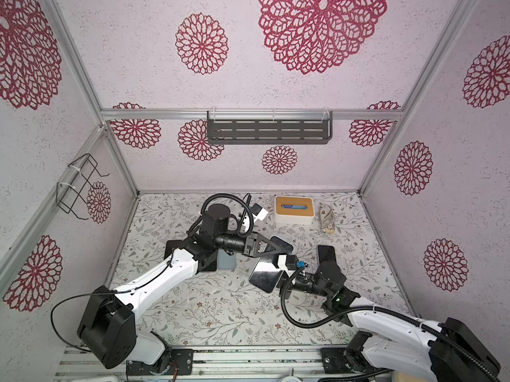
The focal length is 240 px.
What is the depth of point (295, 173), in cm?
121.0
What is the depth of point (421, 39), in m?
0.77
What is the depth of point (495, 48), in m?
0.63
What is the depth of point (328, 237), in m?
1.06
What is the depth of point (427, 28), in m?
0.75
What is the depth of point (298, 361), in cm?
77.5
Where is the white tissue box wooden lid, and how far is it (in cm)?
(288, 210), 110.4 cm
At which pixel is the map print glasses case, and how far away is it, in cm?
(326, 215), 110.4 cm
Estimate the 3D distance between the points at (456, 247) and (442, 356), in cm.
49.7
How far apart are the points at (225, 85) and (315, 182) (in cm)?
66.7
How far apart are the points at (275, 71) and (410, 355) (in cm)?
90.6
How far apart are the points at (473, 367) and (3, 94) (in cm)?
113.5
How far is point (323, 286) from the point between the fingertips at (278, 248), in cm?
14.8
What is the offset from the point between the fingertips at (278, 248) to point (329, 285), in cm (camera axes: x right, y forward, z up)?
11.7, -5.8, -8.5
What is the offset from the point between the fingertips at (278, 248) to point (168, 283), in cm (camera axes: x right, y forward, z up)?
-26.0, -15.2, -5.3
